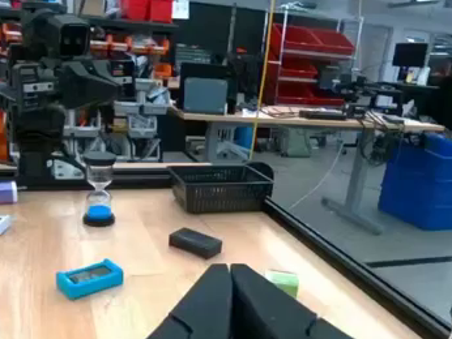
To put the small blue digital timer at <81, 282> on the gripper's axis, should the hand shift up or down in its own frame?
down

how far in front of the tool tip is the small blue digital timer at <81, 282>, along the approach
0.278 m

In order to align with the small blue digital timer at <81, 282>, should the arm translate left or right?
left

